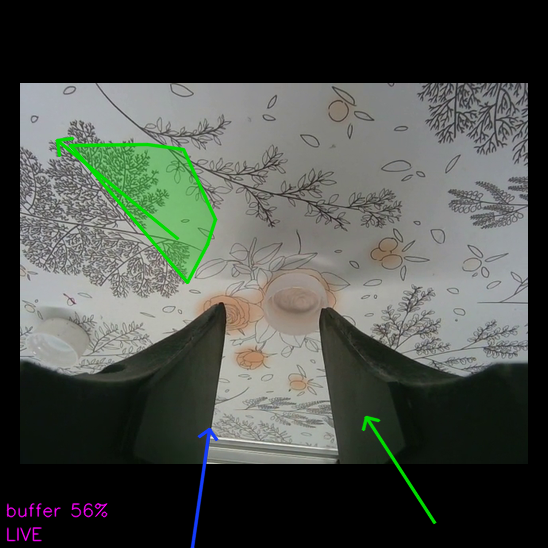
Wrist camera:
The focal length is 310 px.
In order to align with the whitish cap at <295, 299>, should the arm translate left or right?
right
